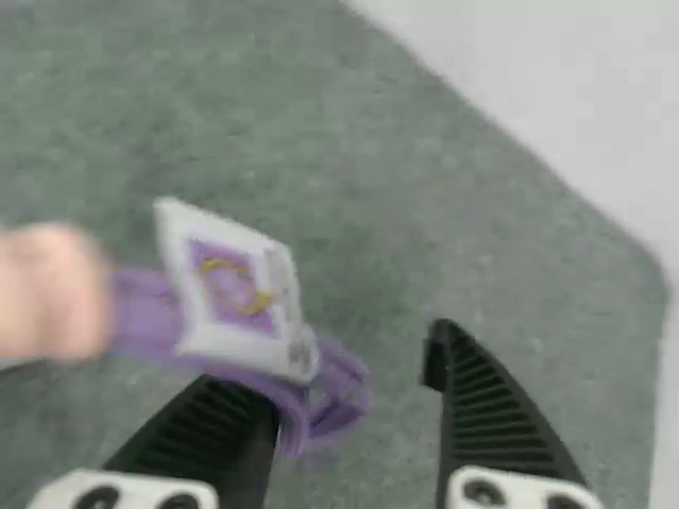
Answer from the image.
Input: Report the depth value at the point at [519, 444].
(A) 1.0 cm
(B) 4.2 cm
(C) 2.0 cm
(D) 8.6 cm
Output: (D) 8.6 cm
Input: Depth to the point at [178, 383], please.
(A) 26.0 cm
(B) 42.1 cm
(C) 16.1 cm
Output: (A) 26.0 cm
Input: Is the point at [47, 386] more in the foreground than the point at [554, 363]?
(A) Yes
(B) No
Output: (A) Yes
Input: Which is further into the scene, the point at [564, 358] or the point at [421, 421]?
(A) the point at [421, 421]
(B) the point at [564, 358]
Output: (B) the point at [564, 358]
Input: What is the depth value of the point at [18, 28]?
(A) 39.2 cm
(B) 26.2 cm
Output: (B) 26.2 cm
